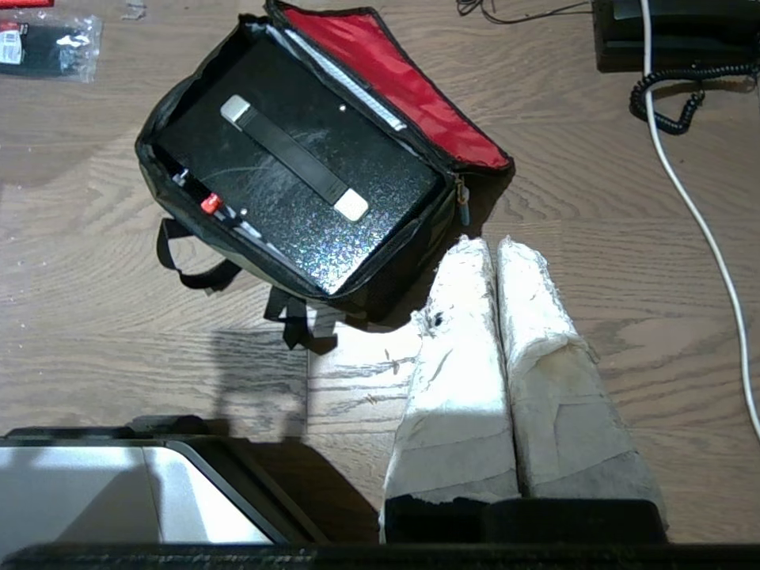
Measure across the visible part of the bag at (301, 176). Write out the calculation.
Physical size ~ 42.7 cm
Endpoints: (196, 288), (412, 61)
Size in pixels = sqrt((412 - 196)**2 + (288 - 61)**2) = 313 px
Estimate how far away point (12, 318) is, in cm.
67.2
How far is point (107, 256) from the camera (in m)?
0.683
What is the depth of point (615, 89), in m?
0.705
